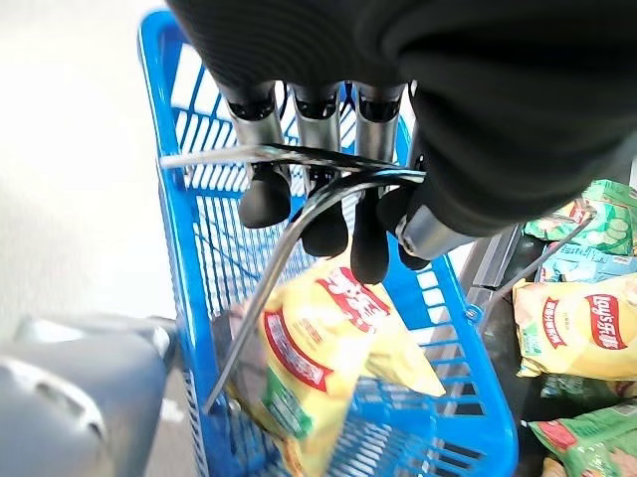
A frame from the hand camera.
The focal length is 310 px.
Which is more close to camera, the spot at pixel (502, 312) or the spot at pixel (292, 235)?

The spot at pixel (292, 235)

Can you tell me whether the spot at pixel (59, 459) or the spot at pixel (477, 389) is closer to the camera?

The spot at pixel (59, 459)

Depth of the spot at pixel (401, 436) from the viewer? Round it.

36 cm

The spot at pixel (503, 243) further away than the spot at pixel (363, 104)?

Yes

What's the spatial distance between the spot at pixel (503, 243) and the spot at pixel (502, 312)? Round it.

18 cm

